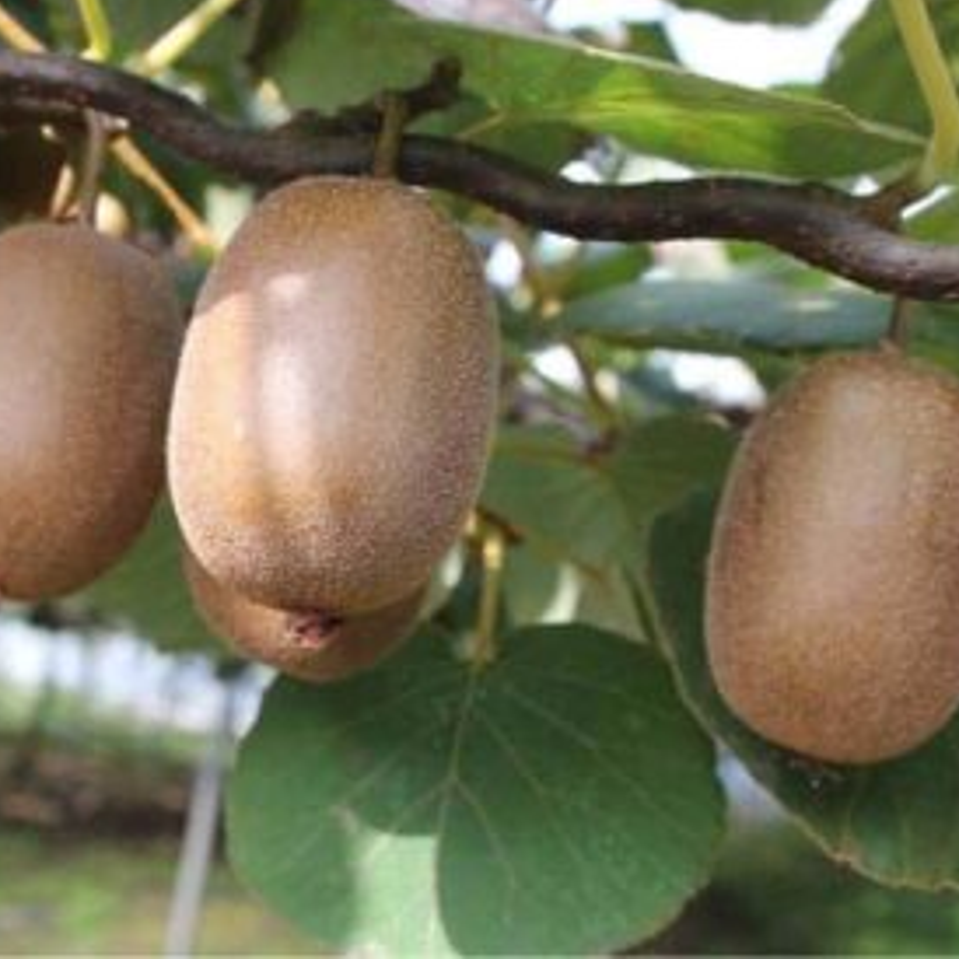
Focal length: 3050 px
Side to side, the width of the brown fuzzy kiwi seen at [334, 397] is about 47 millimetres.
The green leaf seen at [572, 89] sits 491 millimetres from the camera.
